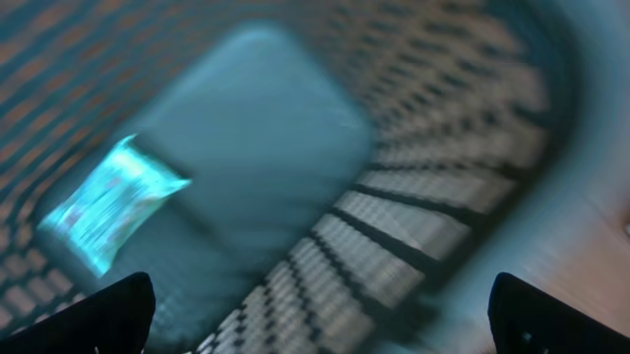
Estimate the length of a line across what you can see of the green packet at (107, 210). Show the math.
Actual size: about 13.0 cm
Opposite edges: (71, 249), (156, 159)
Apparent size = sqrt((156 - 71)^2 + (249 - 159)^2) = 124 px
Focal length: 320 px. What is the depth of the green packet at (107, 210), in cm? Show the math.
Distance = focal length * actual size / apparent size = 320 * 13.0 / 124 = 33.5 cm
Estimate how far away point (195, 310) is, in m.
0.36
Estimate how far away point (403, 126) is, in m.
0.32
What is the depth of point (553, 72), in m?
0.17
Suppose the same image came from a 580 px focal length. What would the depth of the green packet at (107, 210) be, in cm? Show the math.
Distance = focal length * actual size / apparent size = 580 * 13.0 / 124 = 60.8 cm
